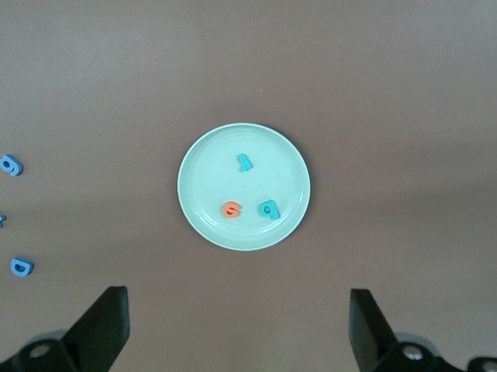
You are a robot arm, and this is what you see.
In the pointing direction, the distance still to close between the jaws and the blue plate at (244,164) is 41.6 cm.
